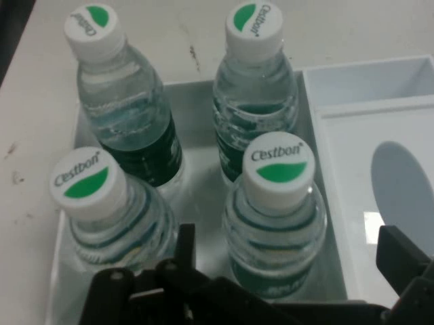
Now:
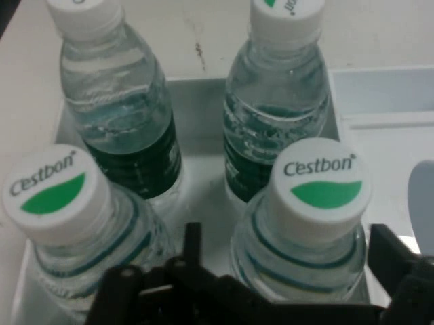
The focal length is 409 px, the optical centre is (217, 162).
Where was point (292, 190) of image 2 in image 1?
[257, 171]
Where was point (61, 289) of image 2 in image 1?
[93, 257]
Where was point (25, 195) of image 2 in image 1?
[66, 185]
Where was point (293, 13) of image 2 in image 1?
[257, 35]
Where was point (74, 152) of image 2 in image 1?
[99, 152]
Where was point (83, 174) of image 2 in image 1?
[106, 168]
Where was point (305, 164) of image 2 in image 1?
[266, 152]
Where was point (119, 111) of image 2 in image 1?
[127, 114]
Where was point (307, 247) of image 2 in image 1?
[274, 213]
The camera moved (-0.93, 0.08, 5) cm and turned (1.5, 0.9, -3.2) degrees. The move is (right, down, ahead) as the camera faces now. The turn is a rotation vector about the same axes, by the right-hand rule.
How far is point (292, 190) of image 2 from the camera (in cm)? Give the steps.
Same point in image 1: (257, 171)
Lens distortion: small
Without the rotation = (257, 171) rotated by (-1.5, -0.9, 3.2) degrees = (250, 184)
Parallax in x = 250 - 292 = -42 px
Pixels from centre = 250 - 217 = 33 px
Depth = (focal length * move right - pixels from centre * move ahead) / parallax = (409 * (-0.93) - 33 * 5) / (-42) = (-380.37 - 165) / (-42) = -545.37 / (-42) = 13.0 cm
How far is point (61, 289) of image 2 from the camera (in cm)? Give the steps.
Same point in image 1: (93, 257)
Lens distortion: small
Without the rotation = (93, 257) rotated by (-1.5, -0.9, 3.2) degrees = (80, 262)
Parallax in y = 262 - 289 = -27 px
Pixels from centre = 262 - 162 = 100 px
Depth = (focal length * move down - pixels from centre * move ahead) / parallax = (409 * 0.08 - 100 * 5) / (-27) = (32.72 - 500) / (-27) = -467.28 / (-27) = 17.3 cm
